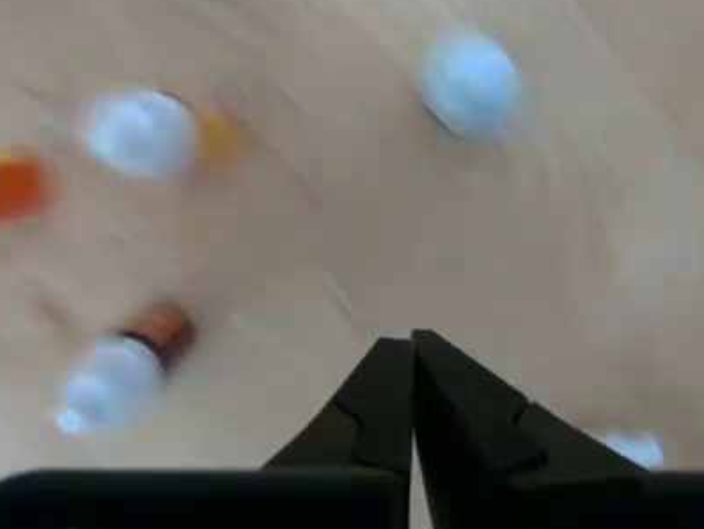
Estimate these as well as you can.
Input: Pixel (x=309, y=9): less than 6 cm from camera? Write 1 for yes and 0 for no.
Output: 0
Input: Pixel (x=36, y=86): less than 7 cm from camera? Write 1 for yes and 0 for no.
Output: 0
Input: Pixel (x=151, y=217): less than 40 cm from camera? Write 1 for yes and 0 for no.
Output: 1
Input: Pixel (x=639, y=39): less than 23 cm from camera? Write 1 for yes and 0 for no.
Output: 1
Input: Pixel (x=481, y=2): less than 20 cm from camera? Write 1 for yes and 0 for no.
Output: 1
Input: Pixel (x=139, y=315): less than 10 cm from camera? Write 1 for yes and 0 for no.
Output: 0
